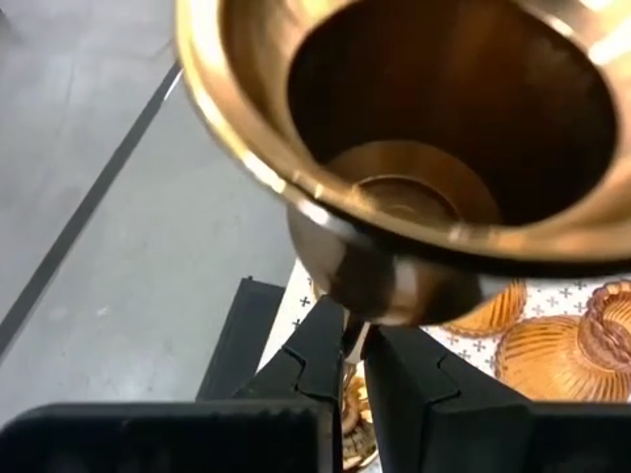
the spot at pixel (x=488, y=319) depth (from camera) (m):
0.25
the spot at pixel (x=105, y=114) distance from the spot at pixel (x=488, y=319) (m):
2.02
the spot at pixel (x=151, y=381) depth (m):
1.26
